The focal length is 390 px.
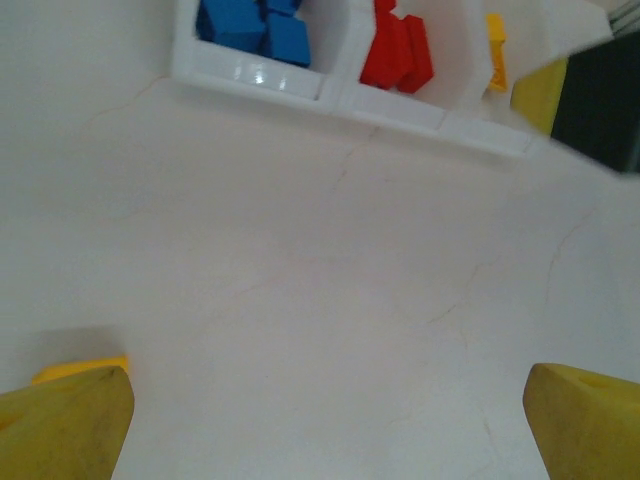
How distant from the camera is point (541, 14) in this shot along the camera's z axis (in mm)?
406

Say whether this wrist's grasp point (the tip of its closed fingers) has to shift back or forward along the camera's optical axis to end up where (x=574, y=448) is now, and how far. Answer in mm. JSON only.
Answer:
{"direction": "back", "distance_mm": 17}

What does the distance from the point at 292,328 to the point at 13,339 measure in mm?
164

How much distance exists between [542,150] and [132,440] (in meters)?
0.51

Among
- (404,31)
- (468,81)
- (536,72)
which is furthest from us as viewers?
(404,31)

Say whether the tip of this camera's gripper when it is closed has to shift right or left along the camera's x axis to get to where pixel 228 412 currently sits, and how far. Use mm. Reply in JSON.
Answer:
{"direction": "left", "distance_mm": 61}

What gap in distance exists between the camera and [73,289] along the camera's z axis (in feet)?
0.75

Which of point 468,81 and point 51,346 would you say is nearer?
point 51,346

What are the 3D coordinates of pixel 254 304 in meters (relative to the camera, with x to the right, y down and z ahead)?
(-0.046, 0.046, 0.276)

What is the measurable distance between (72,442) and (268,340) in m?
0.20

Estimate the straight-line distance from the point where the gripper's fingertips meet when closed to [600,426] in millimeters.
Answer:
54

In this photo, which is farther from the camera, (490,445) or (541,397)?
(490,445)

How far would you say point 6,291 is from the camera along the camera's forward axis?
0.21m

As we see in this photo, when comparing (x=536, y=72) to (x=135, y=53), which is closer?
(x=536, y=72)

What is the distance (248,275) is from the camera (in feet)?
0.92

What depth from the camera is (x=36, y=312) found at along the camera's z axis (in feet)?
0.72

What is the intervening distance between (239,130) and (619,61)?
23.4 centimetres

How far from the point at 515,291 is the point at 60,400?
16.16 inches

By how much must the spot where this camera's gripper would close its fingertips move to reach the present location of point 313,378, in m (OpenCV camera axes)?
(-0.007, 0.065, 0.189)

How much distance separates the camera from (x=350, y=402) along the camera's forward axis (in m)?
0.29

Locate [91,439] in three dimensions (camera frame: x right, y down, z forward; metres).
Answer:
(-0.047, 0.041, 0.080)

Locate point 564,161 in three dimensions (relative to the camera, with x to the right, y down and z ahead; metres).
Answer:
(0.312, -0.100, 0.499)

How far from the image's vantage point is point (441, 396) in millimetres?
329

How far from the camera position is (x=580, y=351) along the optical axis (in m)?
0.42

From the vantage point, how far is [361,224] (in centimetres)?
33.3

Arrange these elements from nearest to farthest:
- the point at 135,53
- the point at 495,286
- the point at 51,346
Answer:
the point at 51,346
the point at 135,53
the point at 495,286

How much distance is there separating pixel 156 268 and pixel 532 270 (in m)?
0.37
